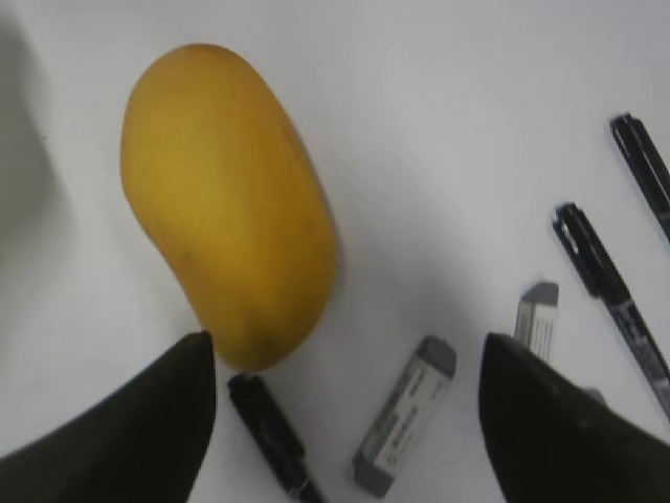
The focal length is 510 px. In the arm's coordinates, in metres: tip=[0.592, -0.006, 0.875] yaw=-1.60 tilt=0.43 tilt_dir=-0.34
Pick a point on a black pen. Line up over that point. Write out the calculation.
Black pen: at (283, 450)
Where the gripper would land: (314, 332)
Error right in the picture ≈ -0.011 m
Error up in the picture ≈ -0.050 m
Picture right, in the arm's axes = (cos(yaw), sin(yaw)) = (cos(-1.60), sin(-1.60)) = (-0.029, -1.000)
Picture up, in the arm's axes = (-sin(yaw), cos(yaw)) = (1.000, -0.029)
Move = error right × picture right + error up × picture up = -0.011 × (-0.029, -1.000) + (-0.050) × (1.000, -0.029) = (-0.050, 0.012) m
Target = tip + move = (0.592, -0.006) + (-0.050, 0.012) = (0.542, 0.006) m
Distance to move = √((-0.050)² + 0.012²) = 0.051 m
Lined up already (within 0.02 m)? 0.051 ≥ 0.02, so no
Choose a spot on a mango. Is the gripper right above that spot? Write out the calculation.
Mango: at (222, 188)
Where the gripper would land: (314, 332)
Error right in the picture ≈ -0.034 m
Error up in the picture ≈ 0.052 m
Picture right, in the arm's axes = (cos(yaw), sin(yaw)) = (cos(-1.60), sin(-1.60)) = (-0.029, -1.000)
Picture up, in the arm's axes = (-sin(yaw), cos(yaw)) = (1.000, -0.029)
Move = error right × picture right + error up × picture up = -0.034 × (-0.029, -1.000) + 0.052 × (1.000, -0.029) = (0.053, 0.032) m
Target = tip + move = (0.592, -0.006) + (0.053, 0.032) = (0.645, 0.026) m
Distance to move = √(0.053² + 0.032²) = 0.062 m
Lined up (within 0.02 m)? 0.062 ≥ 0.02, so no
